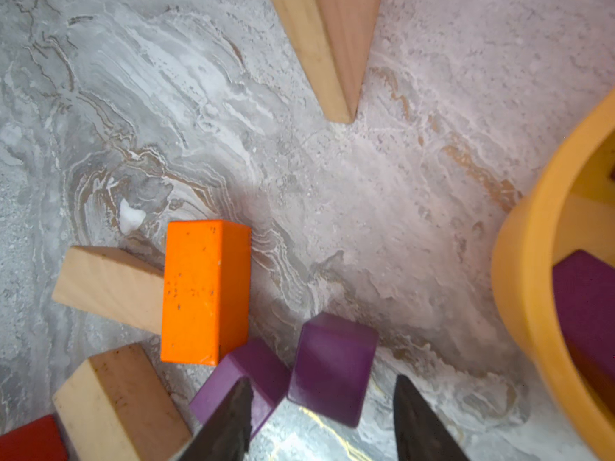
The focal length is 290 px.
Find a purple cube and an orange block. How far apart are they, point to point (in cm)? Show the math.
Purple cube: pixel (338, 344), depth: about 11.2 cm
Orange block: pixel (205, 296), depth: about 12.5 cm
Offset in the image plane: about 5.9 cm
Depth offset = 12.5 - 11.2 = 1.3 cm
Total distance = sqrt(offset in the image plane^2 + depth offset^2) = sqrt(5.9^2 + 1.3^2) = 6.0 cm
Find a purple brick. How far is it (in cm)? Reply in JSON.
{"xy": [254, 361], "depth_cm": 12.7}
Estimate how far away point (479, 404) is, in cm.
12.2
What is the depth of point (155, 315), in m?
0.156
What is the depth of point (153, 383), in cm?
15.3
